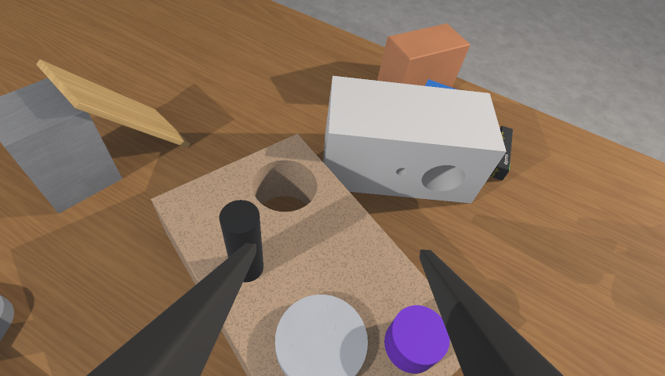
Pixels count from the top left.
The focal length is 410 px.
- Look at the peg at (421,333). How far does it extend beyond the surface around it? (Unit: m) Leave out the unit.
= 0.021
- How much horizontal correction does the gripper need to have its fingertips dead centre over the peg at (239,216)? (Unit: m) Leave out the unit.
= 0.058
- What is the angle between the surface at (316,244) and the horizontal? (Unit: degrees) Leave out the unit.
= 0
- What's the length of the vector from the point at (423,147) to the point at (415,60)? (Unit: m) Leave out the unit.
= 0.118
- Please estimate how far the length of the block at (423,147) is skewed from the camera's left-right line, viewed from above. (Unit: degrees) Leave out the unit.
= 2
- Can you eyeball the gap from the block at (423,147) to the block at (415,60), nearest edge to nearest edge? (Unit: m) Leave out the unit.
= 0.047
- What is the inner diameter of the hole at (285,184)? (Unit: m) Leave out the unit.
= 0.047
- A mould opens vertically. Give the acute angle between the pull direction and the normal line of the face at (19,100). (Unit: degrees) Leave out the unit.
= 0
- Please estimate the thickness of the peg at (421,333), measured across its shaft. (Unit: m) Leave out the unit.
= 0.032
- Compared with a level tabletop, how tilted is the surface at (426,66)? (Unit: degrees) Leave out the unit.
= 90
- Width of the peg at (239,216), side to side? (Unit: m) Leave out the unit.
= 0.020
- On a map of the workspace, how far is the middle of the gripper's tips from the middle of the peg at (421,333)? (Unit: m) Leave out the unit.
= 0.054
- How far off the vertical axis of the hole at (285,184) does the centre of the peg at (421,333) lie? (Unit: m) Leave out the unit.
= 0.136
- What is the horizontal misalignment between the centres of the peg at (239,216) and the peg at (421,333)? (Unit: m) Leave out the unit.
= 0.109
